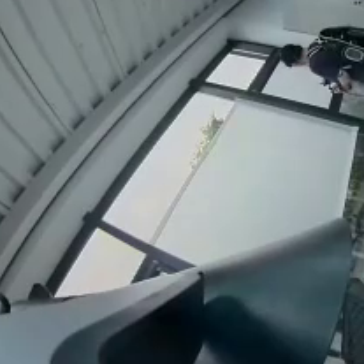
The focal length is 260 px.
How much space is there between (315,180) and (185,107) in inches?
55.51

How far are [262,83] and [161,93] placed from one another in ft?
3.421

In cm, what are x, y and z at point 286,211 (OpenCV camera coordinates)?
(75.6, 23.7, 186.9)

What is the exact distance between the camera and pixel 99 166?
85.35 inches

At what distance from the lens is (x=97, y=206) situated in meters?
2.157

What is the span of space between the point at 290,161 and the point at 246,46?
1641 millimetres

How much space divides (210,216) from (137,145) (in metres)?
0.954

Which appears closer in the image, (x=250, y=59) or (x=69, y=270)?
(x=69, y=270)

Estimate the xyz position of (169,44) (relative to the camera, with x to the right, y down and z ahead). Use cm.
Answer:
(-18.2, -137.8, 255.4)

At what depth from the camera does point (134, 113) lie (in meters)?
2.302

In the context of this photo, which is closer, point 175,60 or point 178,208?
point 178,208

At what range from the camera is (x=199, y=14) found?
2.780 meters

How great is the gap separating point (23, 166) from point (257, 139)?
1.864 m

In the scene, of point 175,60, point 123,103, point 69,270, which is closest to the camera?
point 69,270

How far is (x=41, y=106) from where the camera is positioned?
1943 mm

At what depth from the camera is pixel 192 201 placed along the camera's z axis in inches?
80.60

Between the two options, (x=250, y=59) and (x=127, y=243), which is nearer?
(x=127, y=243)

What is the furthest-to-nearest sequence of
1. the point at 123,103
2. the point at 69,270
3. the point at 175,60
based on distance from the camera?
the point at 175,60 → the point at 123,103 → the point at 69,270

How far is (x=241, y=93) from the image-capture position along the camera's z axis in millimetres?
2457

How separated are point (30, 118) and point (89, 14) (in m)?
0.898

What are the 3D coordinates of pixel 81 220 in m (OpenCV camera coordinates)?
(-0.793, 0.306, 2.170)

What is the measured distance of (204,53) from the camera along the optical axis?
2.745 m

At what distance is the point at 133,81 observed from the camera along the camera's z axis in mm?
2348
